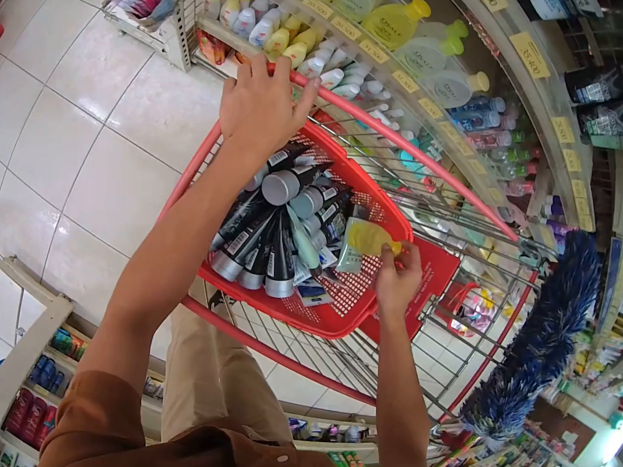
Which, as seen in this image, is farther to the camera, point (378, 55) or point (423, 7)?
point (378, 55)

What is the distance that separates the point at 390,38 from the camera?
1.126 ft

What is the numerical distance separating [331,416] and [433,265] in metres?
1.307

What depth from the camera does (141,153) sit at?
2.658 feet

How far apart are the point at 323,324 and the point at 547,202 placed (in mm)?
609

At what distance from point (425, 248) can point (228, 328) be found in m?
0.439

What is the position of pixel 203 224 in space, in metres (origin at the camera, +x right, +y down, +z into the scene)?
(-0.111, -0.009, 0.273)

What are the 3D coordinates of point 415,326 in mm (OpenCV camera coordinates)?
(214, 190, 524)

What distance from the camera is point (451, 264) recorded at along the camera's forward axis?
0.537 metres

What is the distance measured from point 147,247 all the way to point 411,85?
470mm

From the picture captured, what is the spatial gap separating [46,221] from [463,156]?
4.356 ft

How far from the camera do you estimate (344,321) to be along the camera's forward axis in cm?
56.4

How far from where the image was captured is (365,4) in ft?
0.981

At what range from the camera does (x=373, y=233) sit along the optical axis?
1.612 ft

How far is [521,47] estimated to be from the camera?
0.201 meters

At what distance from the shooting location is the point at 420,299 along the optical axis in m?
0.549

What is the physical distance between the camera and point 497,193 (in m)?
0.544

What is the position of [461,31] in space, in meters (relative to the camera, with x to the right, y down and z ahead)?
(0.229, -0.294, 0.289)

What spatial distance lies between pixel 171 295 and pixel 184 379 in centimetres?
30.9
